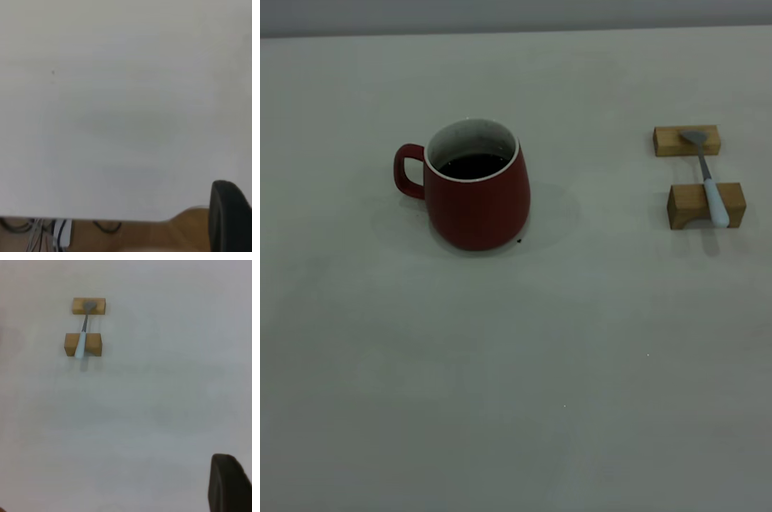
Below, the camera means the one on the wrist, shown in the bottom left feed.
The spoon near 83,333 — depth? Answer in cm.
Its depth is about 55.2 centimetres.
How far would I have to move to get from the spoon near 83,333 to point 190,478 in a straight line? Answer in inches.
I get 11.5 inches.
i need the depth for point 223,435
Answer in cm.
Maybe 49.1 centimetres.
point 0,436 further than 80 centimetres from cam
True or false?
false
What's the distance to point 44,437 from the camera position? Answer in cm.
Approximately 49.4 centimetres.
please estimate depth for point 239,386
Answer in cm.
That's 53.4 centimetres.
